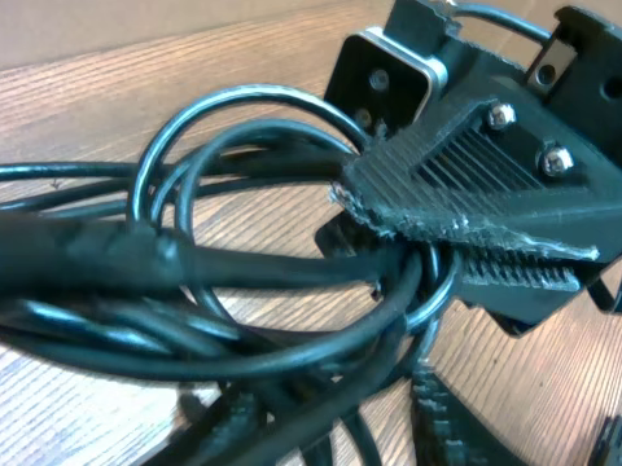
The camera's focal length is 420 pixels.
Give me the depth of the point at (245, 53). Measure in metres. Roughly 0.612 m.
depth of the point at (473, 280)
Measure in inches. The point at (473, 280) sits about 3.9 in away.
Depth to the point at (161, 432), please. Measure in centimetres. 35.0 cm.
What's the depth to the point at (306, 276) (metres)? Looks like 0.086 m.
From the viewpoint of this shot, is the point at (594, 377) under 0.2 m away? No
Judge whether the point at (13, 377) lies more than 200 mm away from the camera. Yes
